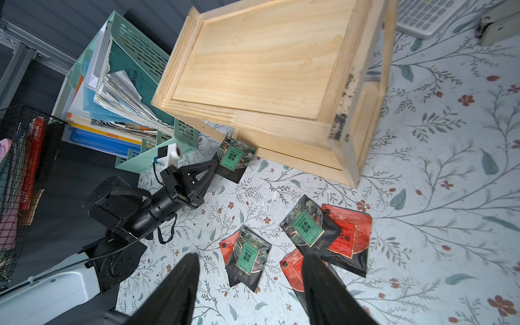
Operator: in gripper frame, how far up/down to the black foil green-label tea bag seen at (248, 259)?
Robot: Down by 26.1 cm
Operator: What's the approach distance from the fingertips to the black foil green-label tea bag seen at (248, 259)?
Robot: About 19.5 cm
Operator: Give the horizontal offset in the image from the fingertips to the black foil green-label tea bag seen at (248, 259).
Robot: Left by 1.1 cm
